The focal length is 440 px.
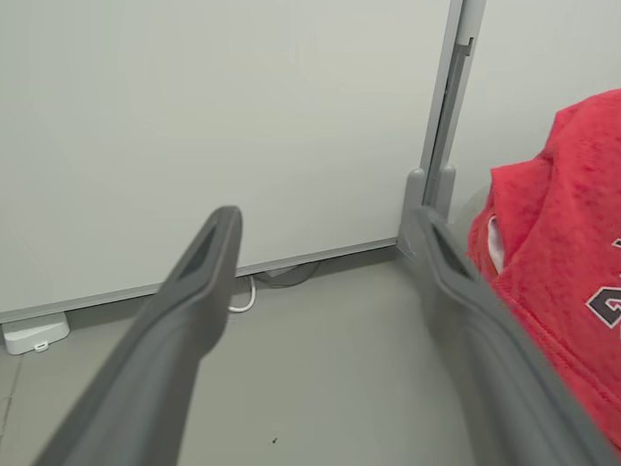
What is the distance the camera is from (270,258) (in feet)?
2.78

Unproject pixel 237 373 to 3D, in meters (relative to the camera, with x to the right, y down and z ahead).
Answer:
(-0.115, 0.222, 0.728)

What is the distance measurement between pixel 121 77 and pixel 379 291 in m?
0.61

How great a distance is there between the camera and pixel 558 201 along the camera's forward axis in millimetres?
205

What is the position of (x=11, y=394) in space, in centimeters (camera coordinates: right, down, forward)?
(-43.7, 23.6, 67.8)

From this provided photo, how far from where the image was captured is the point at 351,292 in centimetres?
90.9

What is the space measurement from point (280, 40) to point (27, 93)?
1.131ft

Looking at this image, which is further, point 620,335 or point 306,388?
point 306,388

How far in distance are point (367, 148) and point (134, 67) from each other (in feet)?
1.34

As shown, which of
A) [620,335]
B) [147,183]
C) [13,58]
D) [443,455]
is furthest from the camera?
[147,183]

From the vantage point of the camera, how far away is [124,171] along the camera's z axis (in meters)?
0.66

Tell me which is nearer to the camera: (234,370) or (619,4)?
(234,370)

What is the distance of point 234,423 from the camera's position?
65.6cm

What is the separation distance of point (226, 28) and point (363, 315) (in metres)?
0.56

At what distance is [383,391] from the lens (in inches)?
27.95

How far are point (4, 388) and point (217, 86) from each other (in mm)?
549

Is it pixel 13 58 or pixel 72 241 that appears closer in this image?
pixel 13 58

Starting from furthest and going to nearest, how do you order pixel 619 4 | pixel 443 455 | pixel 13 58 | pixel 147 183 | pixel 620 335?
pixel 619 4 > pixel 147 183 > pixel 443 455 > pixel 13 58 > pixel 620 335

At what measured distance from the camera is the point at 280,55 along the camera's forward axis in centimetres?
64.8

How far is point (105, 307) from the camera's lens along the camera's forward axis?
0.84m

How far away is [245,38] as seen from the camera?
2.028 feet

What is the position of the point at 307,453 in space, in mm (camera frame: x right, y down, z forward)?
(-2, 297, 621)

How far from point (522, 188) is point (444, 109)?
0.65m
